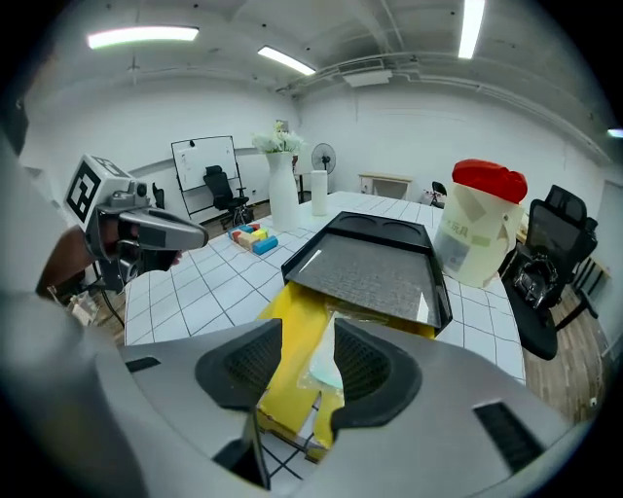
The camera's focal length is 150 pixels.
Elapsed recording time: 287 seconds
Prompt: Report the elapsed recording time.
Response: The elapsed recording time is 287 seconds.

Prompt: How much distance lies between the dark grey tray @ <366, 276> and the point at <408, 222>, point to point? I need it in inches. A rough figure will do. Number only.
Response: 8

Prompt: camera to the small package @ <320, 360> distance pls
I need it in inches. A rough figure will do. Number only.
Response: 5

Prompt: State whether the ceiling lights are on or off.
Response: They are on

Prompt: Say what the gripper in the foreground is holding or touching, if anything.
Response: It seems to be holding a small clear plastic packet with something pale inside between its black fingers.

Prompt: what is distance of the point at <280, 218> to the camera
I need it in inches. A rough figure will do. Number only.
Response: 18

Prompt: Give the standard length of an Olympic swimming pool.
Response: 50 metres

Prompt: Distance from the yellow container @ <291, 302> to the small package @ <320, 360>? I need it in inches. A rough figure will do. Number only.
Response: 4

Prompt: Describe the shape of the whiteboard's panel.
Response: Flat and rectangular

